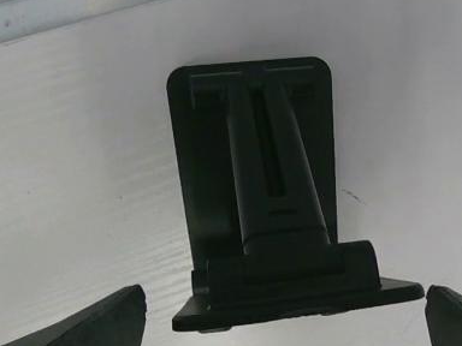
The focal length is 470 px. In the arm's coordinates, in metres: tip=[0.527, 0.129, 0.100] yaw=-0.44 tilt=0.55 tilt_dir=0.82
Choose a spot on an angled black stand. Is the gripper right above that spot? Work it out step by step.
Angled black stand: at (252, 120)
Where the gripper would land: (254, 215)
Offset right in the image ~ -0.005 m
Offset up in the image ~ 0.050 m
Image right, in the arm's axes = (cos(yaw), sin(yaw)) = (cos(-0.44), sin(-0.44)) = (0.905, -0.426)
Image up, in the arm's axes = (-sin(yaw), cos(yaw)) = (0.426, 0.905)
Move = offset right * image right + offset up * image up = -0.005 * (0.905, -0.426) + 0.050 * (0.426, 0.905) = (0.017, 0.047) m
Goal = tip + move = (0.527, 0.129) + (0.017, 0.047) = (0.544, 0.176) m
Length of the move = sqrt(0.017**2 + 0.047**2) = 0.050 m
Lined up (within 0.02 m)? 0.050 >= 0.02, so no
